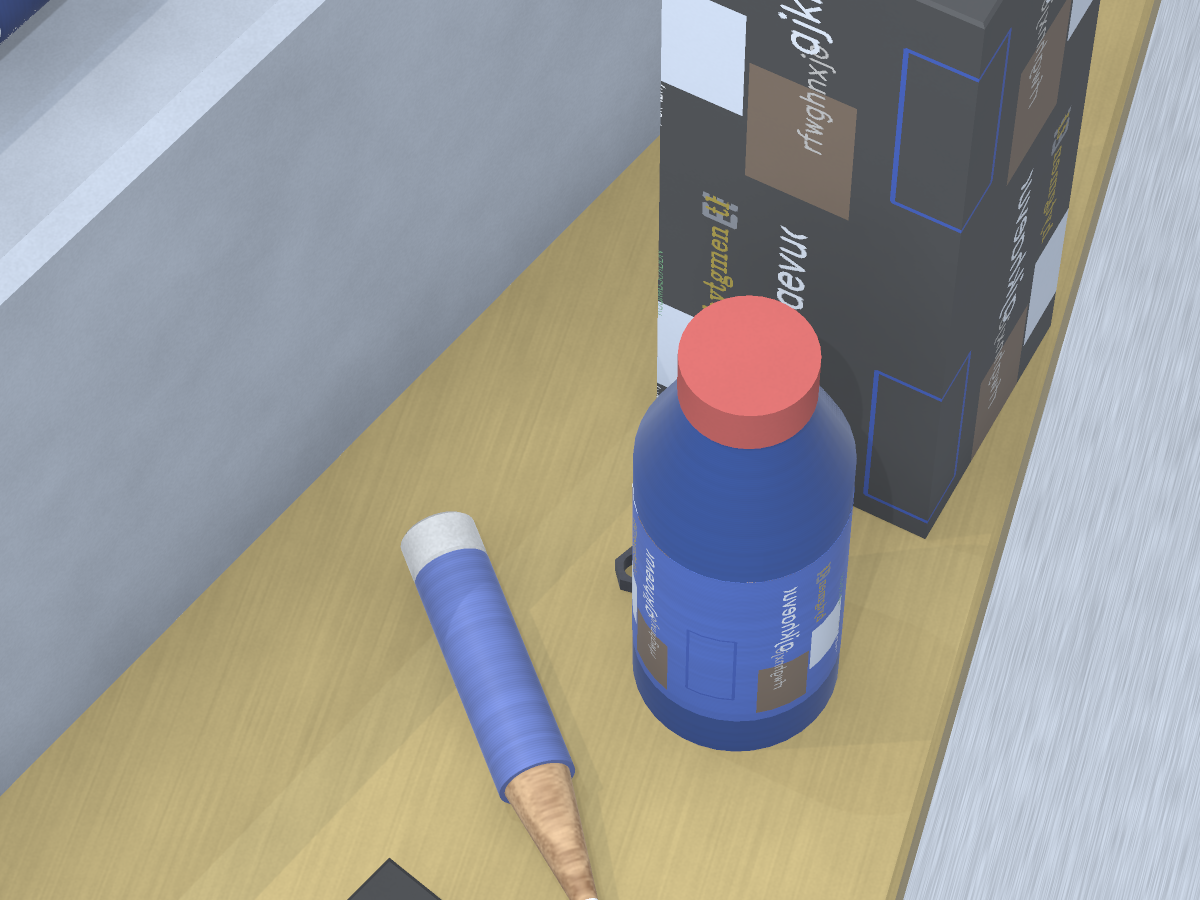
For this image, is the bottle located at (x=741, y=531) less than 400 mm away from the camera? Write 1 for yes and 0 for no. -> 0
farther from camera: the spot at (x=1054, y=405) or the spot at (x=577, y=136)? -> the spot at (x=1054, y=405)
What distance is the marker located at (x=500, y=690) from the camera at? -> roughly 1004 mm
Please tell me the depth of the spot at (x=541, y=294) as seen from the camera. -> roughly 1083 mm
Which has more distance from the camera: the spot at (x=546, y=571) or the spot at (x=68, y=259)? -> the spot at (x=546, y=571)
